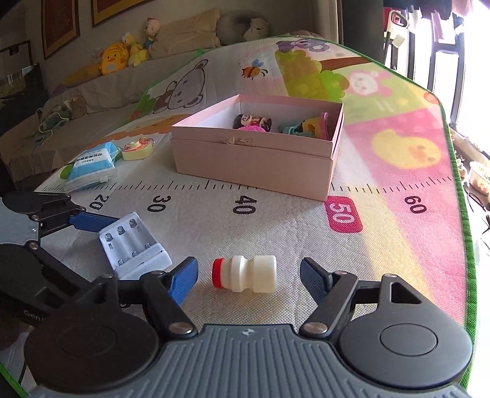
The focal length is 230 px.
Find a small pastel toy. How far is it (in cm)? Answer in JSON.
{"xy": [237, 274], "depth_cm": 14.2}
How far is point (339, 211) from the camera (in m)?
0.221
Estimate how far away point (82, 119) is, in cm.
122.8
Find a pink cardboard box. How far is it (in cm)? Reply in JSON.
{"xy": [293, 165], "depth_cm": 22.2}
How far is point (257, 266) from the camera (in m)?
0.147
